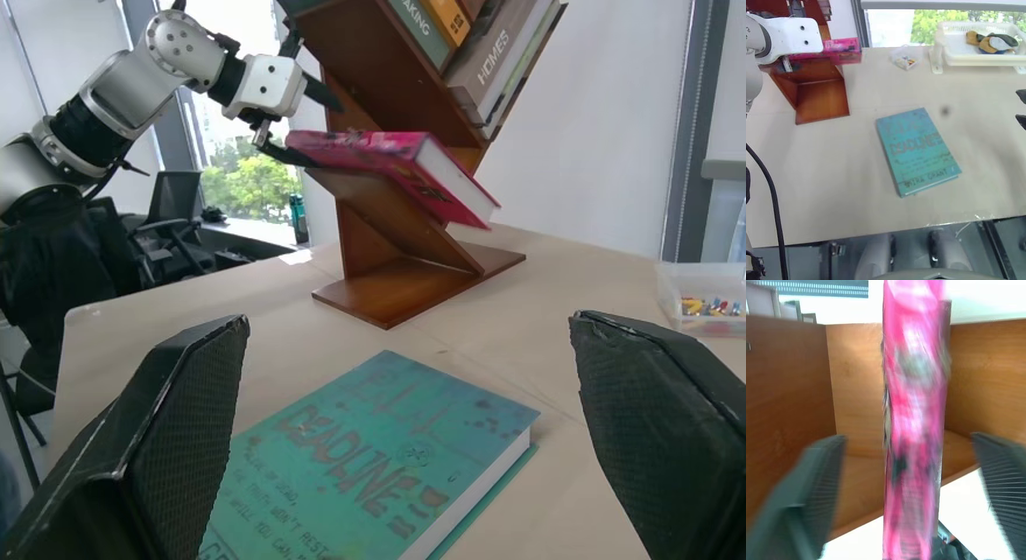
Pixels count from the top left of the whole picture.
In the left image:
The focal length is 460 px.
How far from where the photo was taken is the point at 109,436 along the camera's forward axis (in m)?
0.06

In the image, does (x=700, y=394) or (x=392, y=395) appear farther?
(x=392, y=395)

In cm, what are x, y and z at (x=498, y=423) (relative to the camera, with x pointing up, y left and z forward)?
(-10.0, -9.1, 31.2)

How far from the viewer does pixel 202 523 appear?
7.3cm

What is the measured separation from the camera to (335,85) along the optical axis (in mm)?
605

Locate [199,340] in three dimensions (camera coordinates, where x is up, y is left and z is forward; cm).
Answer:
(-1.1, 2.8, 7.9)

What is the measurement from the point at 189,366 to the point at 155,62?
0.41 meters

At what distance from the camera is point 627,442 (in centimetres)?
7.7

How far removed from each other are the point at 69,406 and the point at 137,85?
317 mm

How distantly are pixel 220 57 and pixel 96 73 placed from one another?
0.341 ft

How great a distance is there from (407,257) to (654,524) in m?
0.64

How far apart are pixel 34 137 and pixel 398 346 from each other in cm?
38.9

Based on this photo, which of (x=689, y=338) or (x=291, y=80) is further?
(x=291, y=80)

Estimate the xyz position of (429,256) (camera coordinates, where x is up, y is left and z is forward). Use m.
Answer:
(0.032, -0.092, 0.654)

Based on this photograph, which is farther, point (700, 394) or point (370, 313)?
point (370, 313)

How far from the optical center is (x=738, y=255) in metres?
0.75

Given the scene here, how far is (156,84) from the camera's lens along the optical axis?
1.307 feet

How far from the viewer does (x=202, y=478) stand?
0.244ft

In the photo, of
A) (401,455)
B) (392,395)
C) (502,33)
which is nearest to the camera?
(401,455)

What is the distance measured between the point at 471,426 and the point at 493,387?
9.1cm

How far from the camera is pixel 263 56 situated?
0.41 meters

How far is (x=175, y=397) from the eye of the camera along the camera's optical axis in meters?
0.07

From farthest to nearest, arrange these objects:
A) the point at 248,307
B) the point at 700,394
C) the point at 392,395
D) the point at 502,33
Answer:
the point at 248,307 → the point at 502,33 → the point at 392,395 → the point at 700,394
